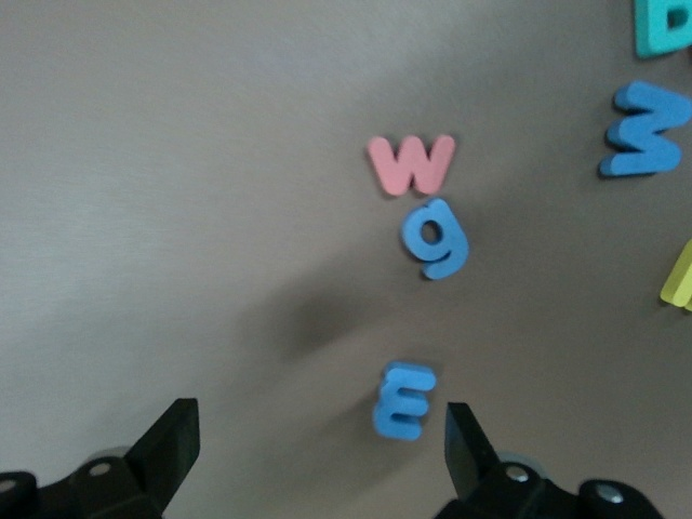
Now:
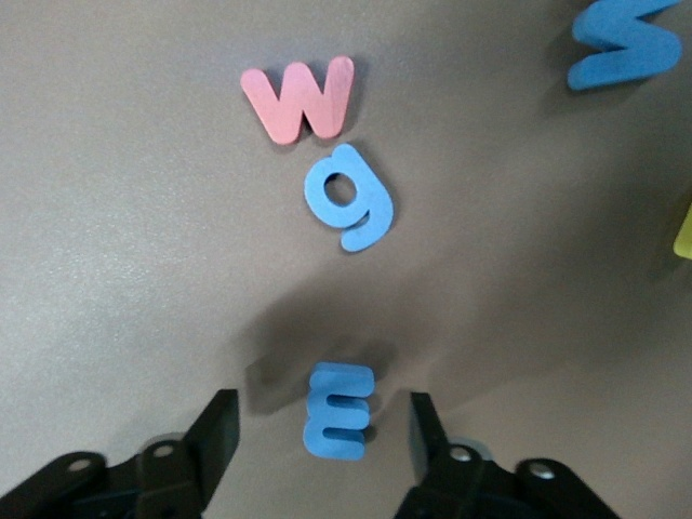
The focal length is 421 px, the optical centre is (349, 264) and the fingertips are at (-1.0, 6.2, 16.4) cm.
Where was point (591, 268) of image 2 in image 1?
[601, 305]
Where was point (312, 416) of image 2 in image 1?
[384, 403]
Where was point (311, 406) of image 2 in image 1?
[385, 395]
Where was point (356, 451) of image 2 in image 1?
[414, 432]
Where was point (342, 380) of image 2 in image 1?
[411, 377]
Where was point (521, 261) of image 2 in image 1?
[554, 295]
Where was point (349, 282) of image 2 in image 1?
[425, 301]
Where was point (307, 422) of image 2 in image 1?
[380, 408]
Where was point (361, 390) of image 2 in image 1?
[424, 386]
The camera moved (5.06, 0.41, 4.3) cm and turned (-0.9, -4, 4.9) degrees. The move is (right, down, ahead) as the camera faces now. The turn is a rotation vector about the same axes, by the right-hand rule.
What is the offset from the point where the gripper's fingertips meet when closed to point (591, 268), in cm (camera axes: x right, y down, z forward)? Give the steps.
In image 1: (601, 305)
Lens distortion: small
Corrected for the turn = (601, 305) rotated by (0.9, 4, -4.9) degrees = (645, 276)
Disparity in x = 645 - 591 = 54 px
Pixels from centre = 645 - 349 = 296 px
Depth = (focal length * move right - pixels from centre * move ahead) / disparity = (421 * 5.06 - 296 * 4.3) / 54 = (2130.26 - 1272.8) / 54 = 857.46 / 54 = 15.9 cm
Right of the camera ~ 9.3 cm
Down from the camera ~ 0.2 cm
From the fingertips = (right, down, depth) - fingertips = (9.3, 0.2, 15.9) - (-1.0, 6.2, 16.4) = (10.3, -6.0, -0.5) cm
Between the fingers? no
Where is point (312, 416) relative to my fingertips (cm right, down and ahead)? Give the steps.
In image 1: (384, 403)
Lens distortion: small
Corrected for the turn = (384, 403) rotated by (0.9, 4, -4.9) degrees = (425, 392)
Disparity in x = 425 - 312 = 113 px
Pixels from centre = 425 - 349 = 76 px
Depth = (focal length * move right - pixels from centre * move ahead) / disparity = (421 * 5.06 - 76 * 4.3) / 113 = (2130.26 - 326.8) / 113 = 1803.46 / 113 = 16.0 cm
Right of the camera = (x - centre x) * depth / focal length = (312 - 349) * 16.0 / 421 = -1.4 cm
Down from the camera = (y - centre y) * depth / focal length = (416 - 264) * 16.0 / 421 = 5.8 cm
From the fingertips = (right, down, depth) - fingertips = (-1.4, 5.8, 16.0) - (-1.0, 6.2, 16.4) = (-0.4, -0.4, -0.4) cm
Between the fingers? yes
